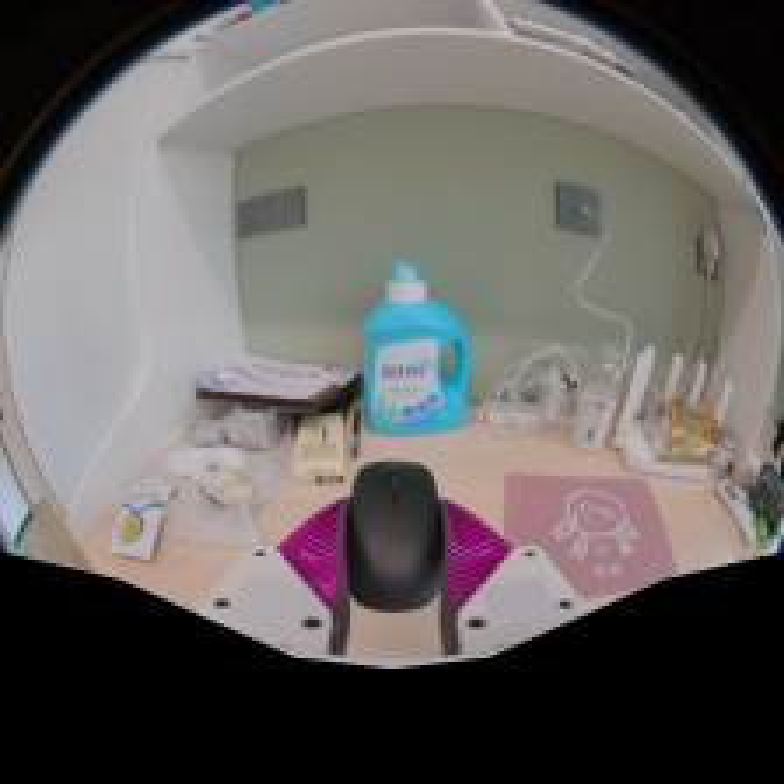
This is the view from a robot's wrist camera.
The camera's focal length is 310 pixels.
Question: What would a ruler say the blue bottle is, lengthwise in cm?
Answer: Approx. 26.7 centimetres.

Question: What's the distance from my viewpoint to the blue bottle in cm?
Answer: Approx. 47.8 centimetres.

